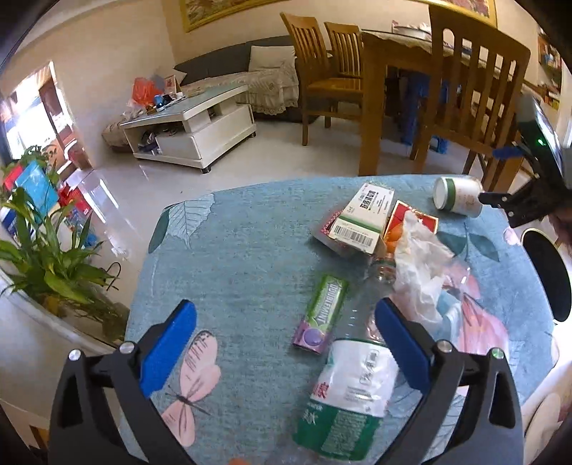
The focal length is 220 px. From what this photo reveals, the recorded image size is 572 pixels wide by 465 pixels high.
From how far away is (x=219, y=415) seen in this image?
153mm

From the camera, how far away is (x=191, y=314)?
100mm

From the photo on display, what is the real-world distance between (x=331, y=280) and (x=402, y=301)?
8.2 centimetres

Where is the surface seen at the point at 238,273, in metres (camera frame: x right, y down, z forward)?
(-0.057, 0.041, 0.255)

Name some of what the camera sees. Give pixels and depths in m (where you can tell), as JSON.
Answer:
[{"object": "white coffee table", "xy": [192, 132], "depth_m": 1.160}, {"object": "dining table", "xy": [393, 46]}, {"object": "green gum pack", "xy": [322, 315], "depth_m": 0.198}, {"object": "clear plastic bottle", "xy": [352, 386]}, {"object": "potted plant", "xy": [46, 257]}, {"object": "teal flowered cloth", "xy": [242, 257], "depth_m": 0.269}]

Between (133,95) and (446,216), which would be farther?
(133,95)

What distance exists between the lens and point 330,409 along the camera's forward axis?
0.378 ft

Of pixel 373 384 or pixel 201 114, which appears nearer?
pixel 373 384

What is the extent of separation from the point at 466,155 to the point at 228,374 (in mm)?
1968

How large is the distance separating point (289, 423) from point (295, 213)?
0.257 m

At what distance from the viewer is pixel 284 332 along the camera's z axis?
0.676 ft

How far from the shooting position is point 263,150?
141.5cm

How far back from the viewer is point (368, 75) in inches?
26.85

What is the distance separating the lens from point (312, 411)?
12.2 cm

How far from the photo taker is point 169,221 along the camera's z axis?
330 mm

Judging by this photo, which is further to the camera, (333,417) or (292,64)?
(292,64)

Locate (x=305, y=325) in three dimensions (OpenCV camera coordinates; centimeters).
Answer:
(1.7, 8.1, 19.3)

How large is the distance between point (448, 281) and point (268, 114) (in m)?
1.865
